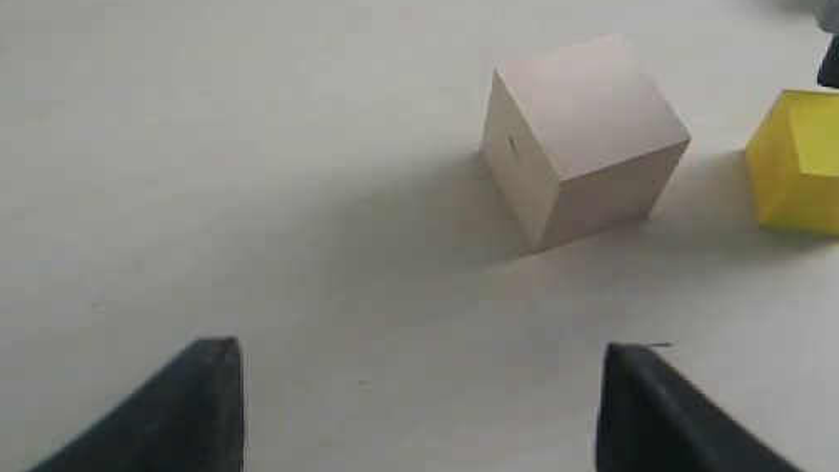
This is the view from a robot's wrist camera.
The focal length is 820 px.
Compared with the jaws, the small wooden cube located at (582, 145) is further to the right in the image.
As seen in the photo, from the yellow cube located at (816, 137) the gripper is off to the left.
